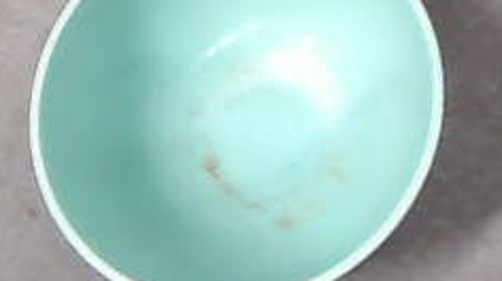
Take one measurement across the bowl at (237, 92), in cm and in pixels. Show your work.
Actual size ≈ 11.8 cm
Opposite edges: (30, 107), (441, 107)
Size in pixels = 441 - 30 = 411 px
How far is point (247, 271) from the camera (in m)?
0.279
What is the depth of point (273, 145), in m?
0.321
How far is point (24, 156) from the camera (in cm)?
35.2
